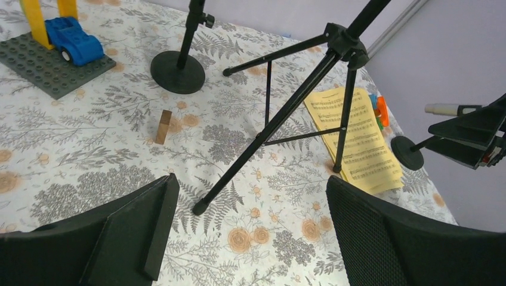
### How far away from the fingertips is the small wooden block at (x=162, y=126) in cm? Roughly is fine.
30

### Is the yellow-and-blue toy block build at (x=81, y=47) leftwards compared to the claw? (yes/no)
yes

### After going 90 cm forward, am I still short of the disc-based post at (x=177, y=71)? (yes/no)
no

